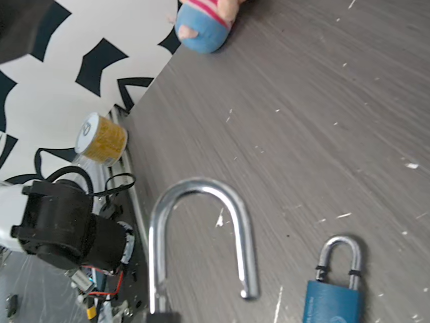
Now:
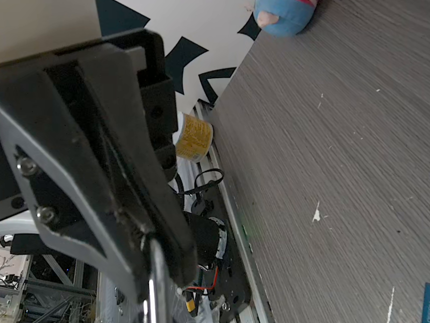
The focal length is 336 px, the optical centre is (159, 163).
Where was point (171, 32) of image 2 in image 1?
[92, 33]
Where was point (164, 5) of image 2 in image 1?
[88, 2]
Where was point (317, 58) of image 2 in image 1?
[229, 77]
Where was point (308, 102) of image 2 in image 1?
[219, 116]
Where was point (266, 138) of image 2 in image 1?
[178, 147]
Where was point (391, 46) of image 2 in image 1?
[290, 73]
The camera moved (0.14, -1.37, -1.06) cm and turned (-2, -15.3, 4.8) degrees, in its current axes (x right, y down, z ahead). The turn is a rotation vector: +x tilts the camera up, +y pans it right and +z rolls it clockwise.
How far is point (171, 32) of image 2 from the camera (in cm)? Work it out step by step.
In image 1: (92, 33)
Lens distortion: small, but non-square pixels can throw off triangulation
Depth by eye ≈ 62.2 cm
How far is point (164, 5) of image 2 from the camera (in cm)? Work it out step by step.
In image 1: (88, 2)
Lens distortion: small, but non-square pixels can throw off triangulation
Depth by eye ≈ 59.2 cm
